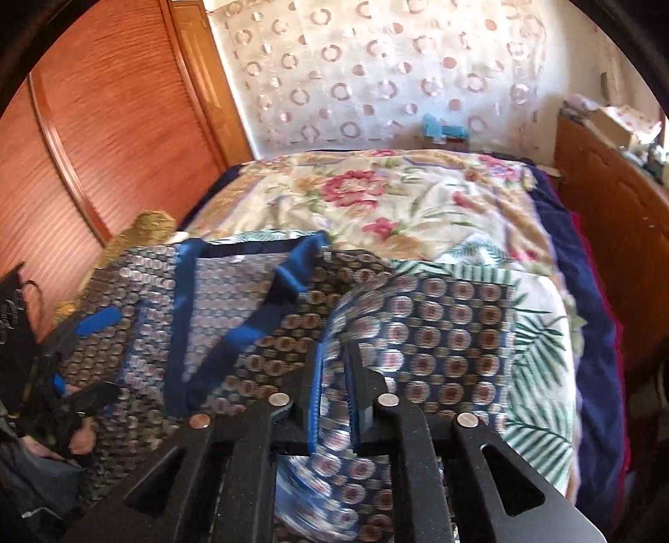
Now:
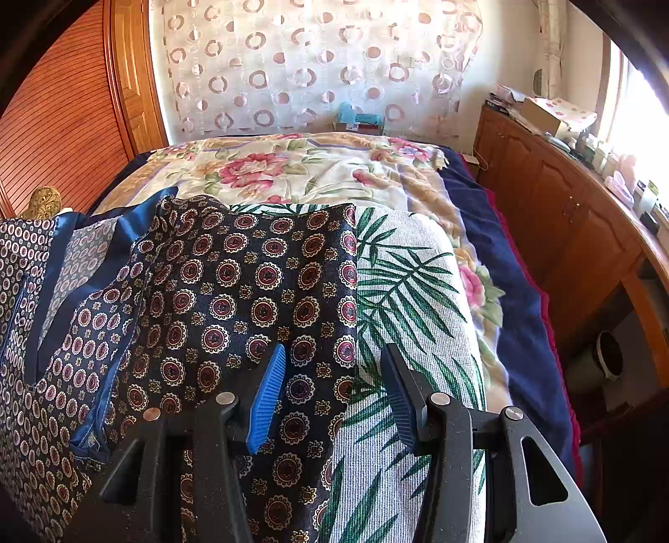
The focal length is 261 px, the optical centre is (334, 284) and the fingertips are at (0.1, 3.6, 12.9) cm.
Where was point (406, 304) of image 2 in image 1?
[534, 361]
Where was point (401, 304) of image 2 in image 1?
[531, 361]
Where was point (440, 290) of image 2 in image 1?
[556, 350]
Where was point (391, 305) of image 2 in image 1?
[525, 362]
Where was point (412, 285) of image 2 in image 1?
[538, 346]
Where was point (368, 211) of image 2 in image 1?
[506, 275]
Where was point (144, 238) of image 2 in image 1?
[312, 289]
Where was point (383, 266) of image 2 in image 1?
[519, 328]
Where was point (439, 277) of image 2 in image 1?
[556, 339]
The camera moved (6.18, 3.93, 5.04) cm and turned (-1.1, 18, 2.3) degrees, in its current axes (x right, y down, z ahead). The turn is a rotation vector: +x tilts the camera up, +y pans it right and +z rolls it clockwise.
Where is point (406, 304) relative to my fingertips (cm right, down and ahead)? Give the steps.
Same point in image 1: (534, 361)
Lens distortion: too large to triangulate
Depth by eye ~ 13.9 cm
Right of the camera ~ 4.0 cm
Down from the camera ~ 1.1 cm
From the fingertips = (right, down, depth) - fingertips = (4.0, 1.1, 13.9) - (0.1, 3.6, 12.9) = (3.9, -2.5, 1.0) cm
Between the fingers? no
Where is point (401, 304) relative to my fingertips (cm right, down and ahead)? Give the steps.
Same point in image 1: (531, 361)
Lens distortion: too large to triangulate
Depth by eye ~ 13.9 cm
Right of the camera = (x - centre x) * depth / focal length = (401 - 334) * 13.9 / 261 = 3.6 cm
Down from the camera = (y - centre y) * depth / focal length = (304 - 284) * 13.9 / 261 = 1.1 cm
From the fingertips = (right, down, depth) - fingertips = (3.6, 1.1, 13.9) - (0.1, 3.6, 12.9) = (3.5, -2.5, 1.0) cm
Between the fingers? no
